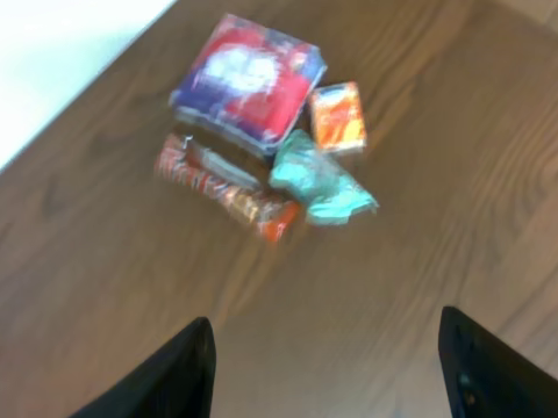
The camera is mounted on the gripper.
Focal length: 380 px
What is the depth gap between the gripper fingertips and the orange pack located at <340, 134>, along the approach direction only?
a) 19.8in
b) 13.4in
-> b)
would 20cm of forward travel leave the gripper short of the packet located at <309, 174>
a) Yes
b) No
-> a)
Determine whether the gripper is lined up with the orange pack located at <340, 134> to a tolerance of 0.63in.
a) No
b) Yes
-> a)
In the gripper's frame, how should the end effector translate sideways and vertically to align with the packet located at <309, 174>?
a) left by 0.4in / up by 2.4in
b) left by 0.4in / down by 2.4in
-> b)
